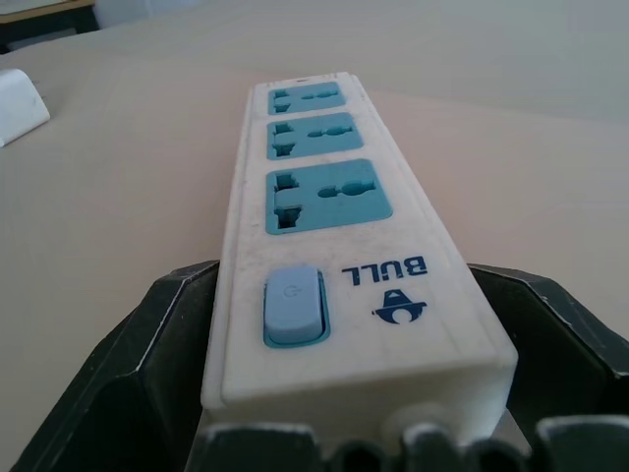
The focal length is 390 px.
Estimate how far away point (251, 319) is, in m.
0.072
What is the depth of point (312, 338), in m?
0.067
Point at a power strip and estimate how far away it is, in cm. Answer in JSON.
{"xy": [357, 328], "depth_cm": 6.8}
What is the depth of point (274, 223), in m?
0.093
